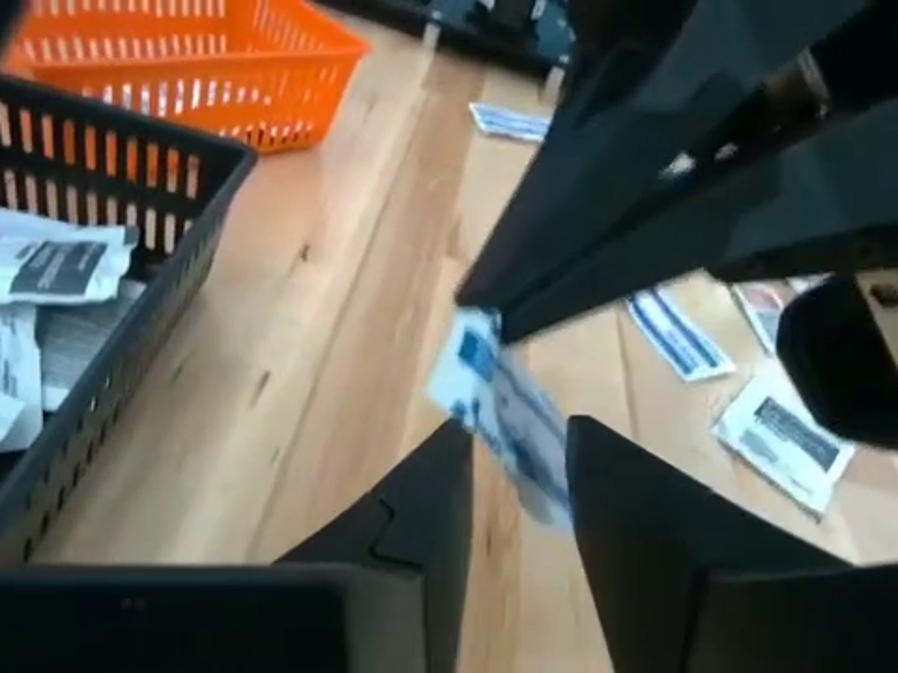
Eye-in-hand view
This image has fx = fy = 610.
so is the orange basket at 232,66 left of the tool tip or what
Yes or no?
Yes.
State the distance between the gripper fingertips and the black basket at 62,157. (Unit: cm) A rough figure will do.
20
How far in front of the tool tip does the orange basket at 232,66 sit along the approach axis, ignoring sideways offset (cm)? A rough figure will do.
18
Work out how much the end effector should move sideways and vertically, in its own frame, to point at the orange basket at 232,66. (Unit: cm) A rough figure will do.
left by 11, up by 8
